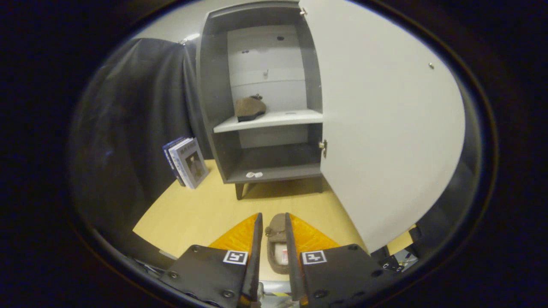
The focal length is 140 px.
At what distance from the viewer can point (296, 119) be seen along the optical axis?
375 mm

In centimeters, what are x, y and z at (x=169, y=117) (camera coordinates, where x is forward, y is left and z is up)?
(67.5, 70.8, 31.6)

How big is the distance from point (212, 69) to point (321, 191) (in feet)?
2.20

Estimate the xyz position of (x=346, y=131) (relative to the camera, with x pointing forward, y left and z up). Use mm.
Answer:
(279, -154, 72)

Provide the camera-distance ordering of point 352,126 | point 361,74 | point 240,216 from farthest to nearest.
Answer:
1. point 240,216
2. point 352,126
3. point 361,74

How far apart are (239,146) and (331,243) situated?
25.48 inches

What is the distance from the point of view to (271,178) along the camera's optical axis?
466 mm

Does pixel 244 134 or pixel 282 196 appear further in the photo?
pixel 244 134

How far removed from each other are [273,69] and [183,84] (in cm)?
70.7

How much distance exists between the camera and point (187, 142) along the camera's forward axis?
0.56 meters

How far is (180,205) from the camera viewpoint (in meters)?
0.49

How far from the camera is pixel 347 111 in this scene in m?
0.26

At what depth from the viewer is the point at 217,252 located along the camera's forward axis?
0.198ft

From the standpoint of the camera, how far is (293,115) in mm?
429

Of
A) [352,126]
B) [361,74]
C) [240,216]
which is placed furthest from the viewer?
[240,216]

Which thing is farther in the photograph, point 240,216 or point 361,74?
point 240,216

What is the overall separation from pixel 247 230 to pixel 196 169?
665 mm

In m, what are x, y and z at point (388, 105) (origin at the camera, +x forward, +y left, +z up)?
(0.140, -0.161, 0.091)

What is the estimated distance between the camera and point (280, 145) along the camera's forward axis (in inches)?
28.41

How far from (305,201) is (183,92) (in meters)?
1.10

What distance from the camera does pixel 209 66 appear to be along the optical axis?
12.13 inches

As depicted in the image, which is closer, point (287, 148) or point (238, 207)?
point (238, 207)

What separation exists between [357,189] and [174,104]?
1.09 metres
